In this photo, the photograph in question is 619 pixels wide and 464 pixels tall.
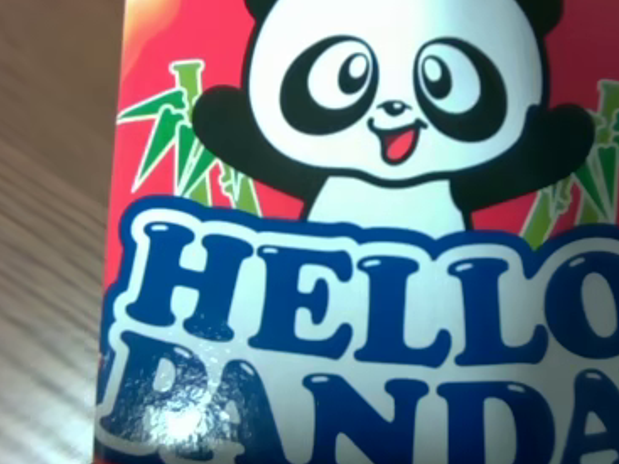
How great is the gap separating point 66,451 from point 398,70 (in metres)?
0.165

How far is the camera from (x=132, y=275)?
6.4 cm

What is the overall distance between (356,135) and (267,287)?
2.0 cm

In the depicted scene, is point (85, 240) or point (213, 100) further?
point (85, 240)

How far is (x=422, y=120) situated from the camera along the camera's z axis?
6.0cm

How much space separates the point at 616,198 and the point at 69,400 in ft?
0.552

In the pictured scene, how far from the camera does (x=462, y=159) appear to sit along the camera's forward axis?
0.059 metres

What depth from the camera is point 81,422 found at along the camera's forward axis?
0.174 metres

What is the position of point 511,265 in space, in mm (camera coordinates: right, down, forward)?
(22, 4, 57)

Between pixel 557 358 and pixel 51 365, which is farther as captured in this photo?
pixel 51 365

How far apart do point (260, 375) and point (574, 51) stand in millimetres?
50

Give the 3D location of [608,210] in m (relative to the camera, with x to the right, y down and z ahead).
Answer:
(0.032, -0.002, 0.057)

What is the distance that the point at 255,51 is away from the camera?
2.49 inches

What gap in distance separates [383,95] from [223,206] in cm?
2.2

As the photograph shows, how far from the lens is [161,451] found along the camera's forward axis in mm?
60

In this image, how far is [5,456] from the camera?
6.93 inches

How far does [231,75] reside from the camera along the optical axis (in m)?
0.064

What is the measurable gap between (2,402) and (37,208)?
0.061 m

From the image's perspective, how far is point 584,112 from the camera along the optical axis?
58 mm

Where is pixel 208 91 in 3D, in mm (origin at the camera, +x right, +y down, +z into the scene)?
(-11, -16, 64)

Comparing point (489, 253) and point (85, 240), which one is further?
point (85, 240)
